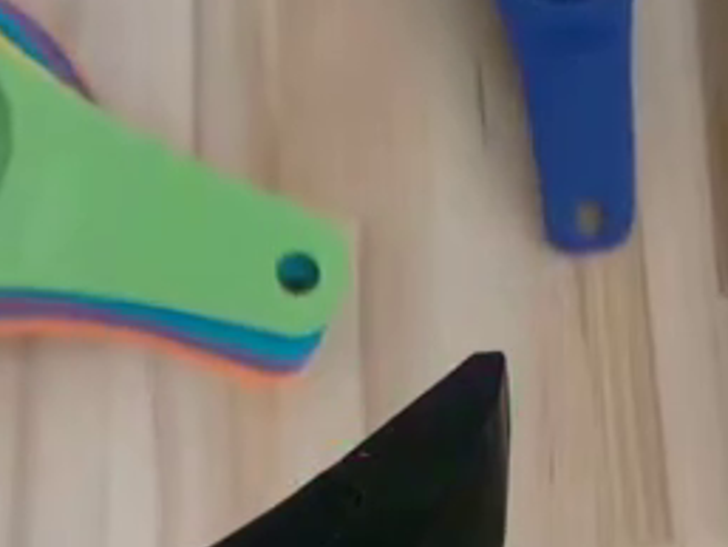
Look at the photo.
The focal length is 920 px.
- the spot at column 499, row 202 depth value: 0.30 m.
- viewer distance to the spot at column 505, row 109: 0.30 m.
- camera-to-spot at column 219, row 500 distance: 0.28 m.
